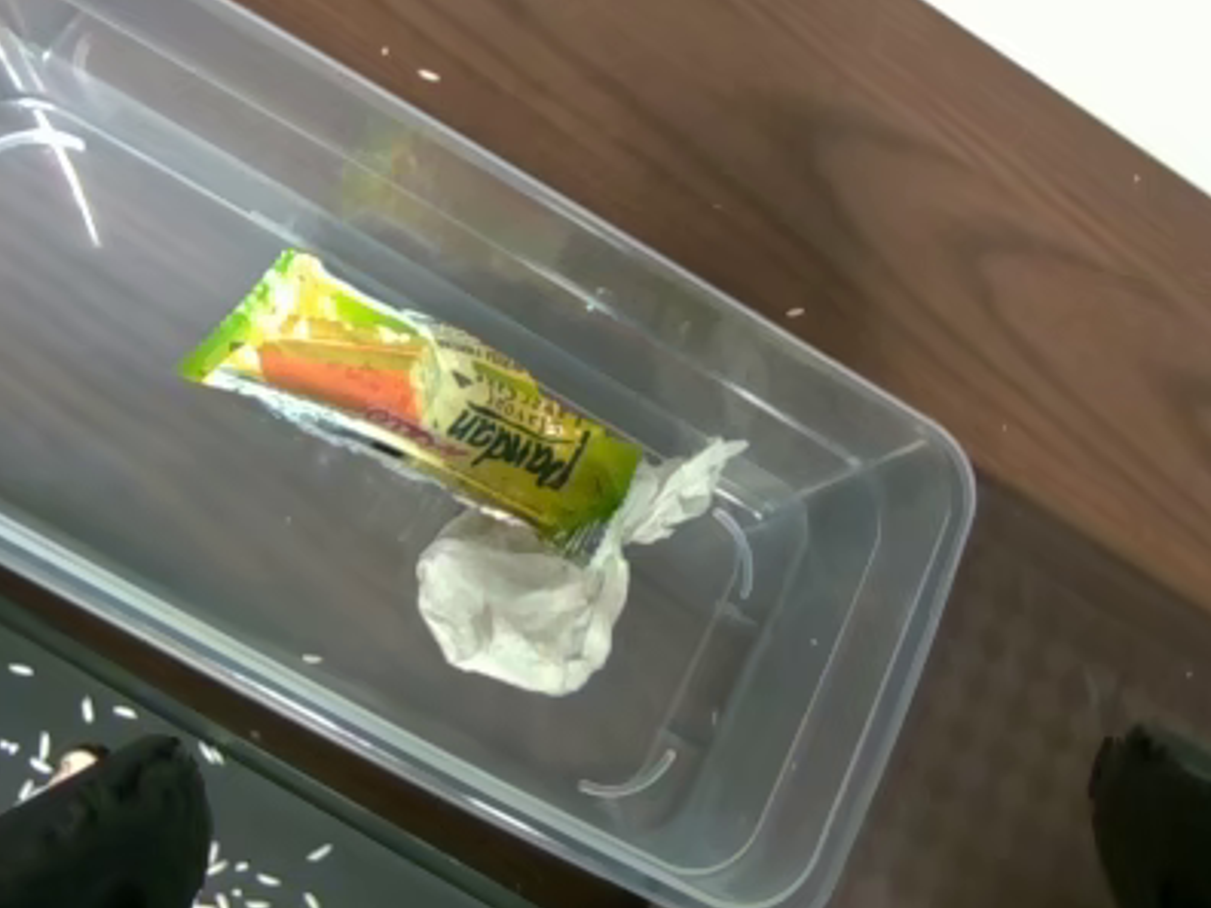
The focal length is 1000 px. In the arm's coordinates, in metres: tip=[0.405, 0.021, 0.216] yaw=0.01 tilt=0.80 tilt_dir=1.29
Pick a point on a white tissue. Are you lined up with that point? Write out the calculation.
White tissue: at (524, 609)
Spot straight below the gripper: (433, 755)
Error right in the image ≈ 0.022 m
Error up in the image ≈ 0.041 m
Image right, in the arm's axes = (cos(yaw), sin(yaw)) = (cos(0.01), sin(0.01)) = (1.000, 0.010)
Image up, in the arm's axes = (-sin(yaw), cos(yaw)) = (-0.010, 1.000)
Move = error right × image right + error up × image up = 0.022 × (1.000, 0.010) + 0.041 × (-0.010, 1.000) = (0.022, 0.041) m
New position = tip + move = (0.405, 0.021) + (0.022, 0.041) = (0.427, 0.062) m
Length of the move = √(0.022² + 0.041²) = 0.047 m
Lined up (within 0.02 m)? 0.047 ≥ 0.02, so no
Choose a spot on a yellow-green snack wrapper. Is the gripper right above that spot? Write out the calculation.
Yellow-green snack wrapper: at (374, 374)
Spot straight below the gripper: (433, 755)
Error right in the image ≈ -0.025 m
Error up in the image ≈ 0.110 m
Image right, in the arm's axes = (cos(yaw), sin(yaw)) = (cos(0.01), sin(0.01)) = (1.000, 0.010)
Image up, in the arm's axes = (-sin(yaw), cos(yaw)) = (-0.010, 1.000)
Move = error right × image right + error up × image up = -0.025 × (1.000, 0.010) + 0.110 × (-0.010, 1.000) = (-0.026, 0.110) m
New position = tip + move = (0.405, 0.021) + (-0.026, 0.110) = (0.379, 0.131) m
Length of the move = √((-0.026)² + 0.110²) = 0.113 m
Lined up (within 0.02 m)? 0.113 ≥ 0.02, so no
